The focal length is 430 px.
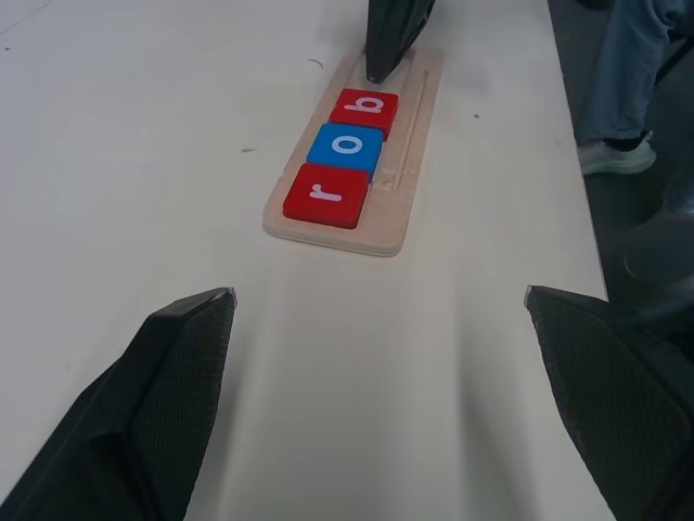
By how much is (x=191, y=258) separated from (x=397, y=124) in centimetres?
13.0

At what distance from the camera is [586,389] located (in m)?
0.080

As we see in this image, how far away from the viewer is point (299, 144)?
0.226 meters

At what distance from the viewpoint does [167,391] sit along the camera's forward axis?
0.220 feet

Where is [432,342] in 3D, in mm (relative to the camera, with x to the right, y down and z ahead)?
(32, 30, 161)

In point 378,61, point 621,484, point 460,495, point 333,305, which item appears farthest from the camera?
point 378,61

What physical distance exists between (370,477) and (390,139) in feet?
0.531

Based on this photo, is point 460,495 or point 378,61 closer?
point 460,495

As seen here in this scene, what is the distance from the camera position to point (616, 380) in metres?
0.072

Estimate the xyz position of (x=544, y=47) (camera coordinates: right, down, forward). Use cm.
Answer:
(13.7, -15.0, 29.5)

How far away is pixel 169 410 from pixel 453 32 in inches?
12.81

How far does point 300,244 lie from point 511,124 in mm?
144

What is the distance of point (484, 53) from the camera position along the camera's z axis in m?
0.289

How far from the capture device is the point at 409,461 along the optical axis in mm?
136

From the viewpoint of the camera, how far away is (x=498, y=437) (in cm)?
14.0

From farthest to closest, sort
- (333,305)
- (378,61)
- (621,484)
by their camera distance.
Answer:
(378,61) > (333,305) > (621,484)

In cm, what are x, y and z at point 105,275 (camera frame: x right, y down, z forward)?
(-10.1, 0.5, 17.9)

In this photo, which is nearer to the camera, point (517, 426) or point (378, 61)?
point (517, 426)

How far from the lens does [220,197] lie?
206 mm

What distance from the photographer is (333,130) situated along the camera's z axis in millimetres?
221

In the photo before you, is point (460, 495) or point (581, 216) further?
point (581, 216)

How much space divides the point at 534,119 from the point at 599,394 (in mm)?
209

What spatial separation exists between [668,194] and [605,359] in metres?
1.154
